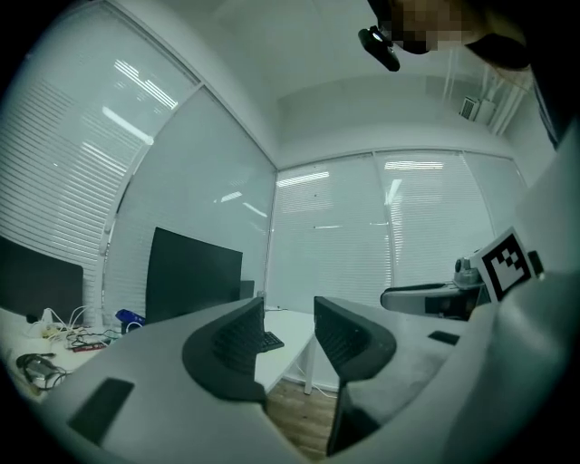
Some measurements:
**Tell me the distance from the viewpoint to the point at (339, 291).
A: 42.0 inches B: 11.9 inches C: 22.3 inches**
A

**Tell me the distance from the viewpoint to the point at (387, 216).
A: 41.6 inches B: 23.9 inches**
A

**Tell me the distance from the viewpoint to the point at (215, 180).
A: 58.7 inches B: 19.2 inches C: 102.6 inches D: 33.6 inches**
D

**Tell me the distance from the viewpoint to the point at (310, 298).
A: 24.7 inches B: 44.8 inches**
B

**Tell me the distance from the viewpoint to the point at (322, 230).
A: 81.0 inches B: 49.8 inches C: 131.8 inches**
B

